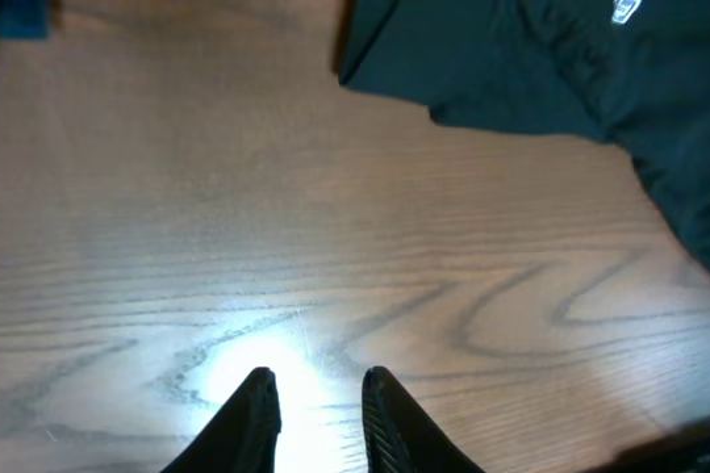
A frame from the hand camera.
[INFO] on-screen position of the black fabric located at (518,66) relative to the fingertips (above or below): above
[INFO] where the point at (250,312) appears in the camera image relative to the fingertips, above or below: above
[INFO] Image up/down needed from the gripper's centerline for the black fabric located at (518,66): up
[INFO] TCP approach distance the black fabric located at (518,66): 0.254 meters
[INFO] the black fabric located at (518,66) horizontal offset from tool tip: 0.140 meters to the right
